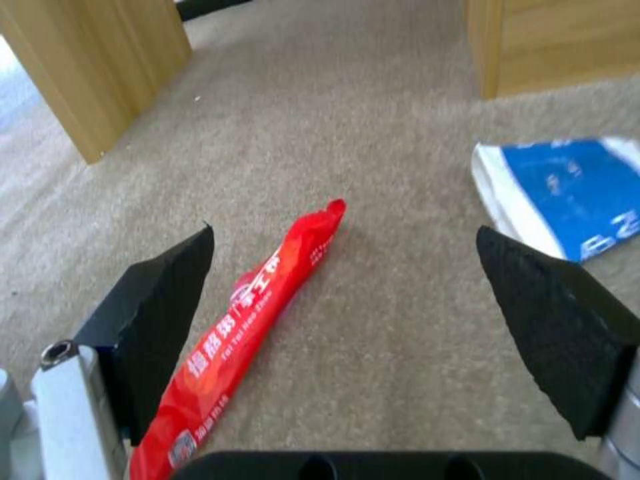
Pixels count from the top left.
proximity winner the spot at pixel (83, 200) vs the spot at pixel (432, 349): The spot at pixel (432, 349).
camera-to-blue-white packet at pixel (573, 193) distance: 26.2 cm.
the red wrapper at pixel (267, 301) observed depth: 29.6 cm.
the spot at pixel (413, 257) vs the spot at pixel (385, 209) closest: The spot at pixel (413, 257).
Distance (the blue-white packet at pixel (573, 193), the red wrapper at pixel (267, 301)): 26.7 cm.
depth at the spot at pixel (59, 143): 77.9 cm.
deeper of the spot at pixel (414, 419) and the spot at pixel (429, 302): The spot at pixel (429, 302).
